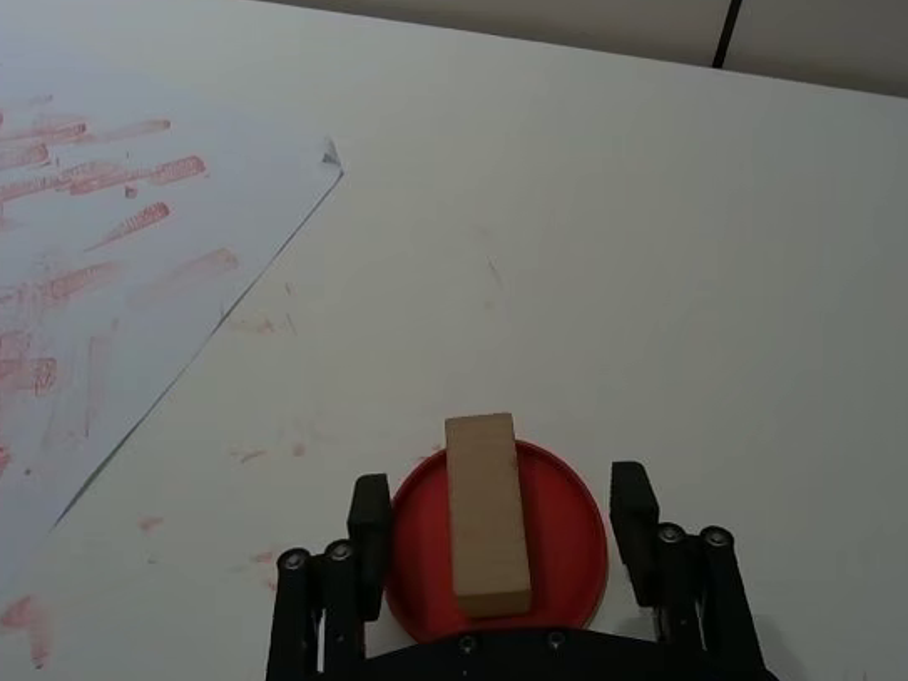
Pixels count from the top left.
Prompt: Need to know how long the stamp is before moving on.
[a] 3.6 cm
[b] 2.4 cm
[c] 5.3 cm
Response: [c] 5.3 cm

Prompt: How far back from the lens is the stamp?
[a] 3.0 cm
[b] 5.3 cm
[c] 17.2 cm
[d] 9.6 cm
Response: [c] 17.2 cm

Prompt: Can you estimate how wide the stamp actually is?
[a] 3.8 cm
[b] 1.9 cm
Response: [b] 1.9 cm

